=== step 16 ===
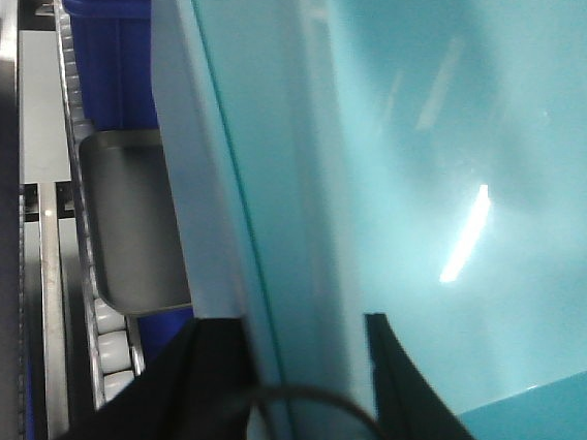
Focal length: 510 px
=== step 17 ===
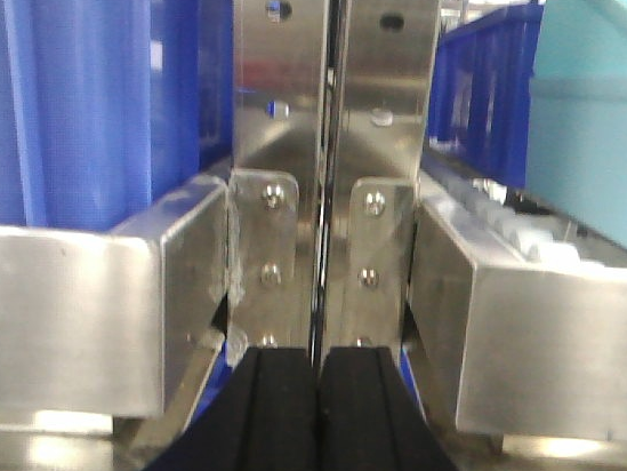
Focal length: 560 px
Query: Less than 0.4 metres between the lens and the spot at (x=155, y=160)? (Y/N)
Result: Y
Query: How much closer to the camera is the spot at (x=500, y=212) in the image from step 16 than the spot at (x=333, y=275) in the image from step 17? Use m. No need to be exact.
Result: 0.11 metres
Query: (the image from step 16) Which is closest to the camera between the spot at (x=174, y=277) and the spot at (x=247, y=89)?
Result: the spot at (x=247, y=89)
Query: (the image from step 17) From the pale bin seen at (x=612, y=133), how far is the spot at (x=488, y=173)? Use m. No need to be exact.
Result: around 0.24 metres
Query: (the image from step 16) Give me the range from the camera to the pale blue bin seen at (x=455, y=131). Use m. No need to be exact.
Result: around 0.22 metres
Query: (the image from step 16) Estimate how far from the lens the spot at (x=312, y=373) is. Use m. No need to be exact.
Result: around 0.09 metres
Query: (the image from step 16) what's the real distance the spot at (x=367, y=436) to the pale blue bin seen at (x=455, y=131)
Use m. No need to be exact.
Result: around 0.17 metres
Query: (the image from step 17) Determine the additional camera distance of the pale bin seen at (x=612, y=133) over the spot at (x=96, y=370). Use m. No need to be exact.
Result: around 0.14 metres
